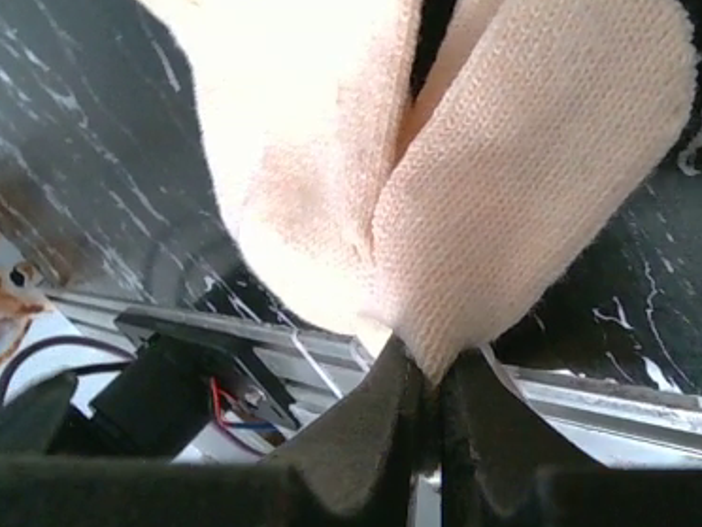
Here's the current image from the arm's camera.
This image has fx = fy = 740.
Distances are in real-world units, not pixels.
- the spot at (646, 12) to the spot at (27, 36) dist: 27.7 cm
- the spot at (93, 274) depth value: 55.4 cm
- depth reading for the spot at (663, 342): 17.2 cm
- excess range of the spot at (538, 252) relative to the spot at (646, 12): 2.2 cm
